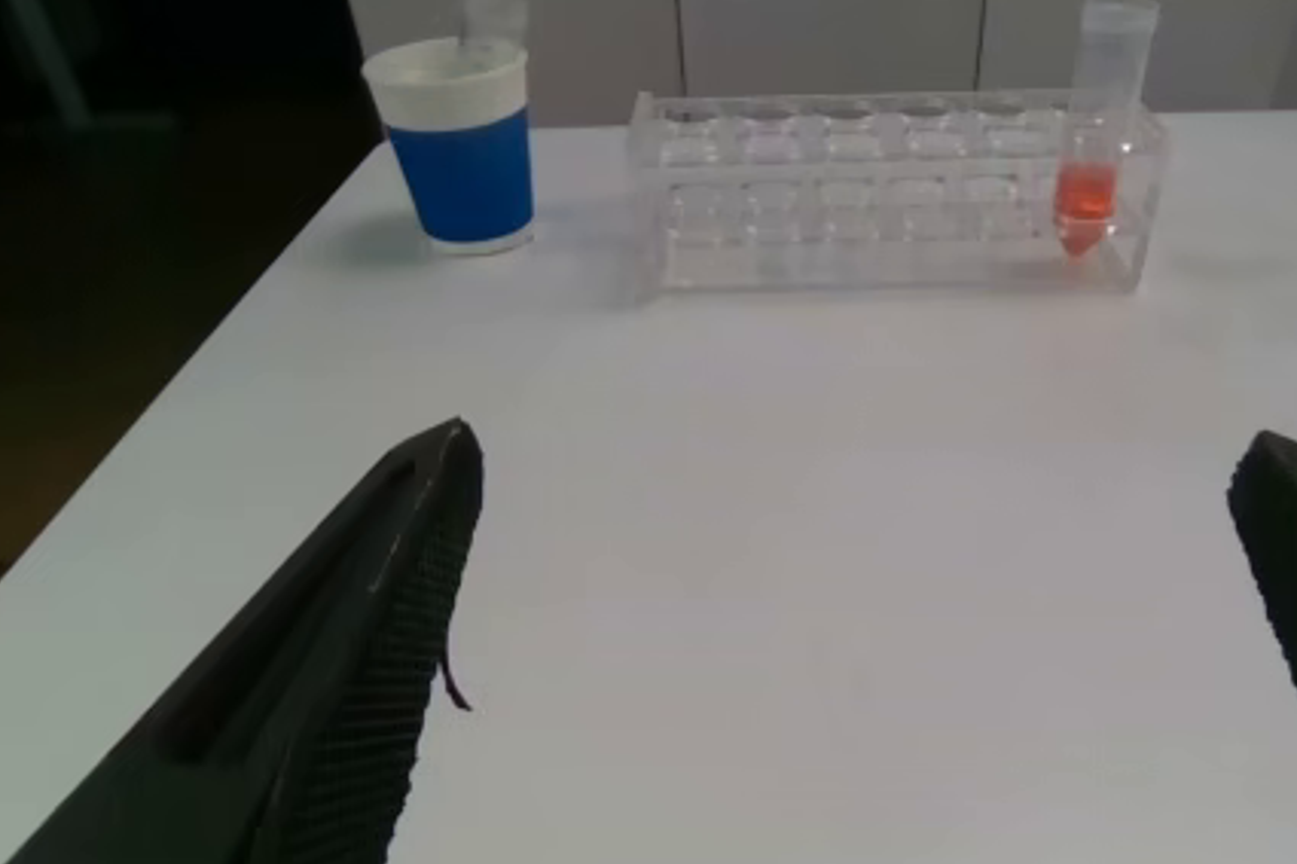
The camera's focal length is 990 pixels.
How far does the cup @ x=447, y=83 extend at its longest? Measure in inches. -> 4.3
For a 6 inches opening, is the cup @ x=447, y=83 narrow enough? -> Yes
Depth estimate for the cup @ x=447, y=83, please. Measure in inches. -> 17.8
